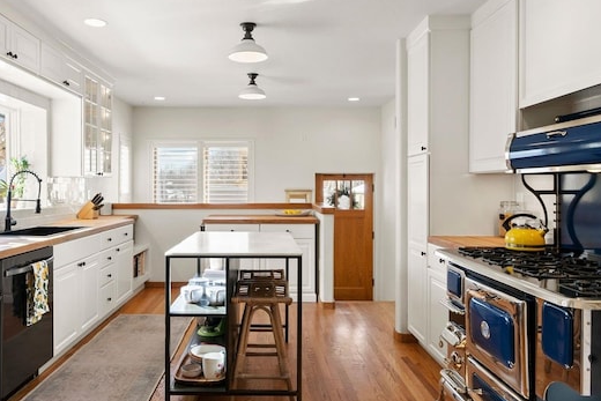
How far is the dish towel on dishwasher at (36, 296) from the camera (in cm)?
285.9
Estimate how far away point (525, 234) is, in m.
2.617
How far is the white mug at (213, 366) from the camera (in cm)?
259.0
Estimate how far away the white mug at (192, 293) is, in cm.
271.3
